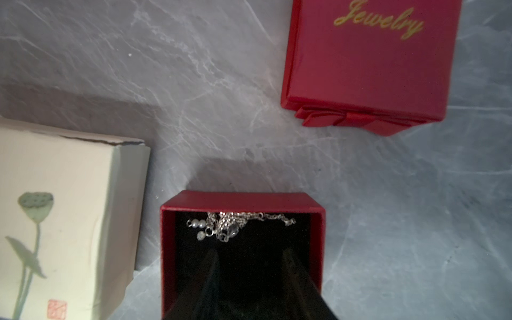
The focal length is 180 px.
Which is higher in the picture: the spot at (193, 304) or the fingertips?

The fingertips are higher in the picture.

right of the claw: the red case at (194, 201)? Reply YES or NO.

NO

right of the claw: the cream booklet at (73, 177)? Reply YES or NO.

NO

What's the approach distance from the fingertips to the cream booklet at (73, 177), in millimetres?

7 millimetres or so.

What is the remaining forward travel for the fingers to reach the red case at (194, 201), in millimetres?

About 14 millimetres.

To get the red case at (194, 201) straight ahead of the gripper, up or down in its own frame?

It's up in the gripper's frame.

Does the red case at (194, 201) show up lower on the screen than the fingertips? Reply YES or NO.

NO.

